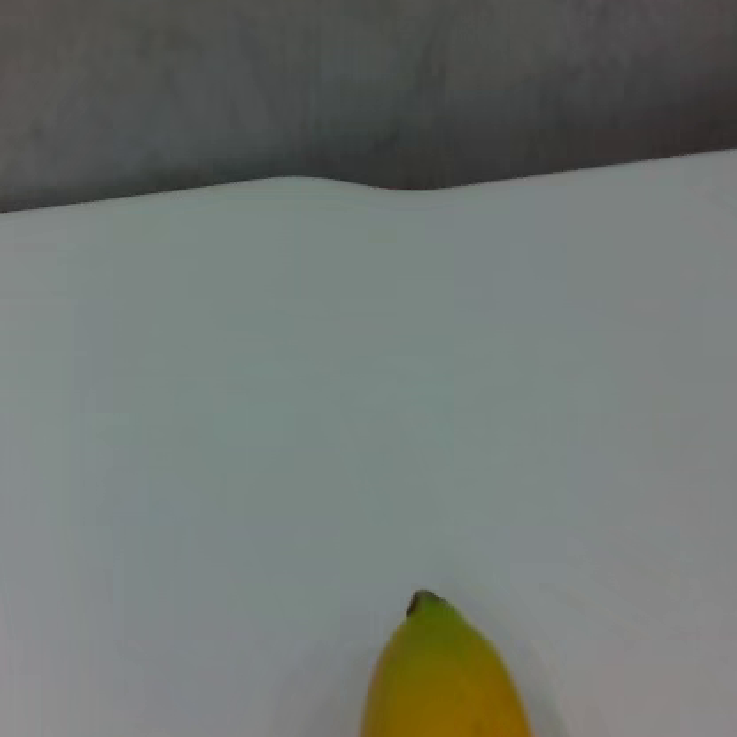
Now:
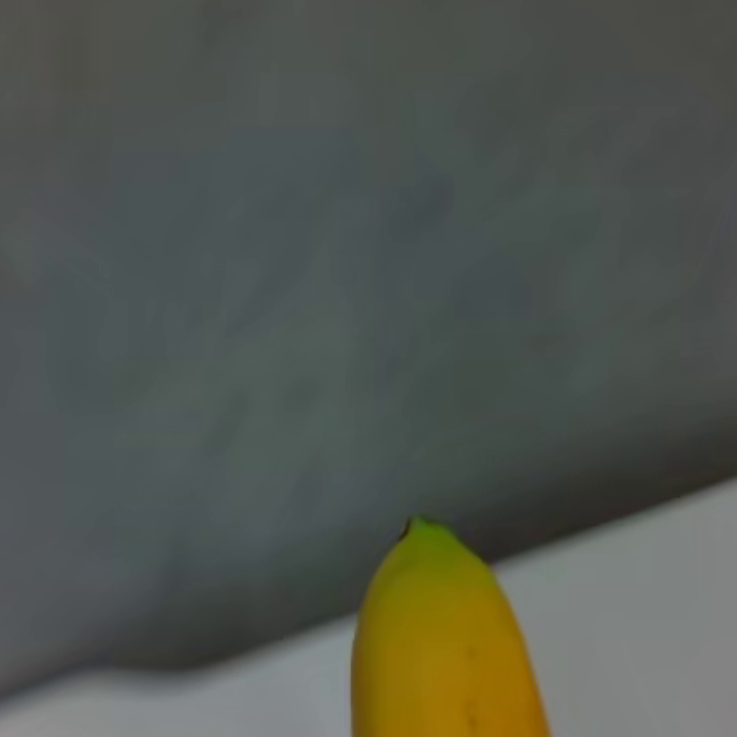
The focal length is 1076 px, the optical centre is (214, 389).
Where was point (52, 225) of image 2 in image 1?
out of view
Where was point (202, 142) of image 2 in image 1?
out of view
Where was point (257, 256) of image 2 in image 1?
out of view
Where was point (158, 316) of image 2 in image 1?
out of view
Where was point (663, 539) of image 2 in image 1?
out of view
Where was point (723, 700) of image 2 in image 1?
out of view
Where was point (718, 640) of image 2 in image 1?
out of view
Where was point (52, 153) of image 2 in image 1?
out of view
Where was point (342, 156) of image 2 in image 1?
out of view
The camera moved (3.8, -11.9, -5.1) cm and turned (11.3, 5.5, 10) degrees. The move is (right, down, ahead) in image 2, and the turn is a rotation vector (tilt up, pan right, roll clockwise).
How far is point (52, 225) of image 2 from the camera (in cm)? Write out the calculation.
In image 1: out of view, so can't triangulate
Estimated depth ≈ 40.4 cm
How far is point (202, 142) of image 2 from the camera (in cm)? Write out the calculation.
In image 1: out of view, so can't triangulate
Estimated depth ≈ 40.4 cm
